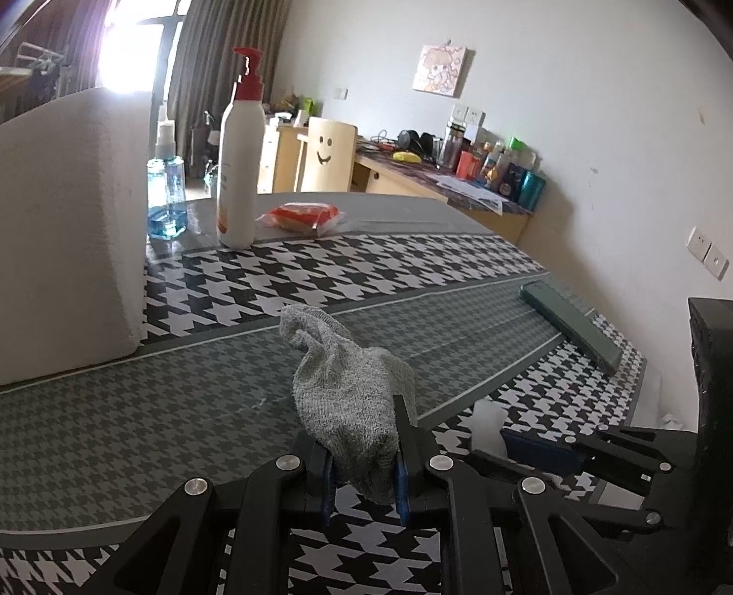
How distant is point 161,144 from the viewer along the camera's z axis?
0.722 ft

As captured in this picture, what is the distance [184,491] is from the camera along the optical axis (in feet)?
0.18

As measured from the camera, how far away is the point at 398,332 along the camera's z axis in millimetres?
231

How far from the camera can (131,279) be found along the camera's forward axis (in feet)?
0.48

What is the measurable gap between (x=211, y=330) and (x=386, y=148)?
121.4 centimetres

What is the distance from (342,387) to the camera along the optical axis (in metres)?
0.10

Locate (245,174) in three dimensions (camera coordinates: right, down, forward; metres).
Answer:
(-0.106, -0.111, 0.239)

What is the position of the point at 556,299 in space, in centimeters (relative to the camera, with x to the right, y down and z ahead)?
(24.6, -0.2, 33.9)

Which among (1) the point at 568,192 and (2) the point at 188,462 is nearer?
(2) the point at 188,462

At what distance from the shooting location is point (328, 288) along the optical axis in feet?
0.85

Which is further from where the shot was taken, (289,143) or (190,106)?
(190,106)

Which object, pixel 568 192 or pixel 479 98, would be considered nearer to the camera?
pixel 568 192

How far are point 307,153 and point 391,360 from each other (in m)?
1.25

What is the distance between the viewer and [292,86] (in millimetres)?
2390

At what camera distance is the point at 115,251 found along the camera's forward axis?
0.12 metres

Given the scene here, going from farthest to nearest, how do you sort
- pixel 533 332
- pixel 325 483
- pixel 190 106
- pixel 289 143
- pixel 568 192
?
pixel 190 106 → pixel 289 143 → pixel 568 192 → pixel 533 332 → pixel 325 483

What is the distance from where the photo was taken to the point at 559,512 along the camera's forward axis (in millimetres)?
49

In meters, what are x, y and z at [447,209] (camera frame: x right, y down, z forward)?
(0.163, -0.179, 0.584)

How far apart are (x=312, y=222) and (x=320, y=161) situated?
0.92m

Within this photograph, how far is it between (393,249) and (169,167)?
0.865 feet

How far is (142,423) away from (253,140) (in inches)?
9.12

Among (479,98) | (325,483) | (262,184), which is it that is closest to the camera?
(325,483)

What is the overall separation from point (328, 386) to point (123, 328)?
0.438ft
